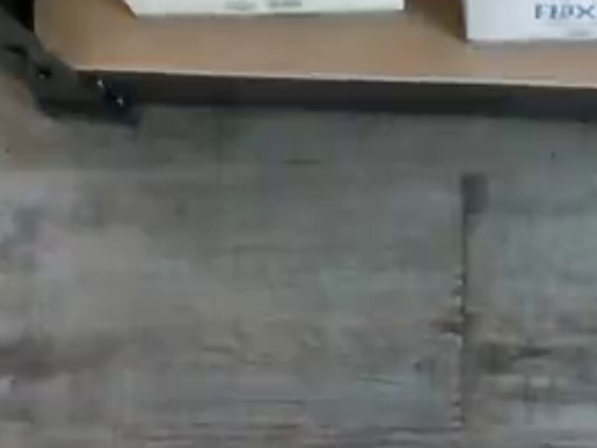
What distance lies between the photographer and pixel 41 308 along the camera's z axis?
727 mm

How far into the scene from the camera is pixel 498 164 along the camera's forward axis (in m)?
0.703

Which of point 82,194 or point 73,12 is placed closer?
point 73,12

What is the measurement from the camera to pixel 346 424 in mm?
694

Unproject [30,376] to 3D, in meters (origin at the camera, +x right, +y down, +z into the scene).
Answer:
(-0.138, 0.079, 0.723)

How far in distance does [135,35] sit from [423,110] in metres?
0.150

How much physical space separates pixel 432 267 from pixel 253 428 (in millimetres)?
124

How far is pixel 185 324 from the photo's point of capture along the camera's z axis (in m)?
0.715

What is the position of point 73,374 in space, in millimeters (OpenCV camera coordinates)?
(-115, 78, 719)

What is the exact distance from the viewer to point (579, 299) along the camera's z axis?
0.685 meters

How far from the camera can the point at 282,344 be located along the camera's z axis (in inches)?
27.77

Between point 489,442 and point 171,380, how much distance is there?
167mm

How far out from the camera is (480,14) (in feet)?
1.947

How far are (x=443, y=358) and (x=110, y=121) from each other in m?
0.211

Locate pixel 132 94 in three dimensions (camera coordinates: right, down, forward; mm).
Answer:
(-82, -64, 702)

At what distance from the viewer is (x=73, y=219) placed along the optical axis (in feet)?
2.401

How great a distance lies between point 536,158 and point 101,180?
22.8cm

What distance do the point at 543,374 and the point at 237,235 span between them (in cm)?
17.4

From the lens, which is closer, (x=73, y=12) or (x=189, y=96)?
(x=73, y=12)

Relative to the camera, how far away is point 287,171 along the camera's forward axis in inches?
28.31
